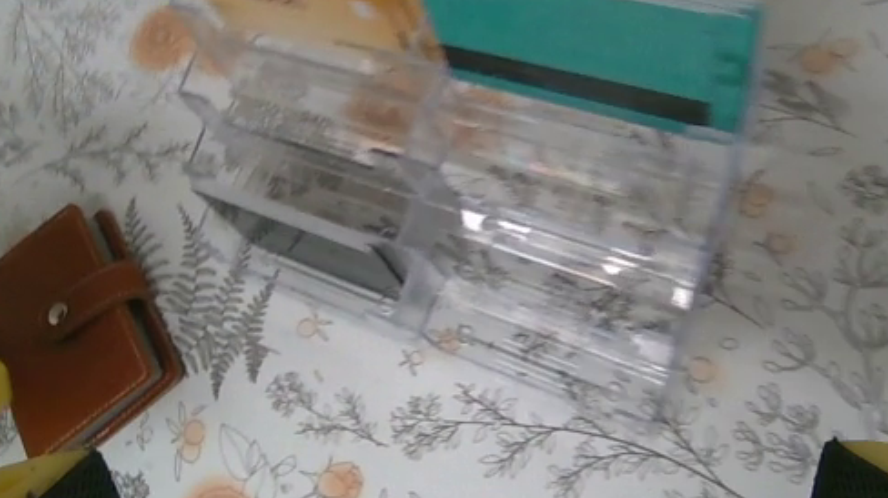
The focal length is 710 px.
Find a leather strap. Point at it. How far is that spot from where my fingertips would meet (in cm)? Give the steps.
Where the fingertips would meet: at (467, 478), depth ≈ 9.3 cm
Leather strap: at (119, 282), depth ≈ 31.8 cm
Forward = object depth - fingertip depth = 31.8 - 9.3 = 22.5 cm
Right of the fingertips ≈ -15.4 cm
Down from the fingertips ≈ -0.2 cm
Straight-line distance = √(forward² + right² + down²) = √(22.5² + (-15.4)² + (-0.2)²) = 27.3 cm
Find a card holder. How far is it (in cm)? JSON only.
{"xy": [71, 318], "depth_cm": 31.2}
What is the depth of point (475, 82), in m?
0.236
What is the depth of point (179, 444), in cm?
30.5
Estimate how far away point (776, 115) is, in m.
0.275
